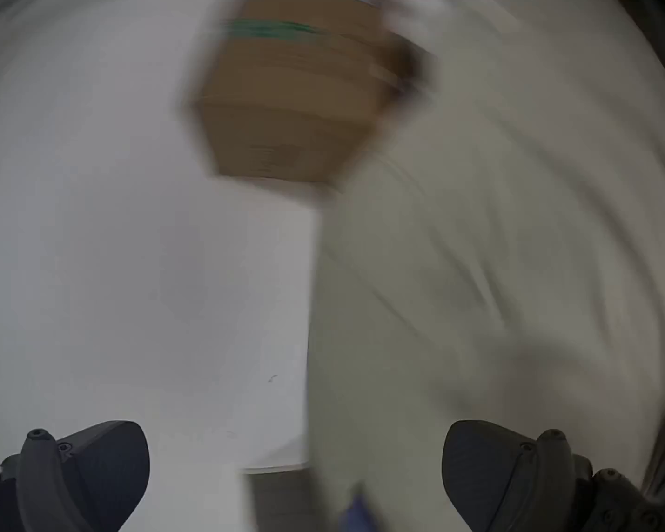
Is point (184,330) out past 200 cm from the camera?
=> nope
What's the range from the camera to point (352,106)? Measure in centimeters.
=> 57.9
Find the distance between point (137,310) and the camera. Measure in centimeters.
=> 95.6
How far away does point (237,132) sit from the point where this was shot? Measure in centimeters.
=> 65.7
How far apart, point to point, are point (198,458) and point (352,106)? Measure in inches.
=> 67.4
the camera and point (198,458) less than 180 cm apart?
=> yep
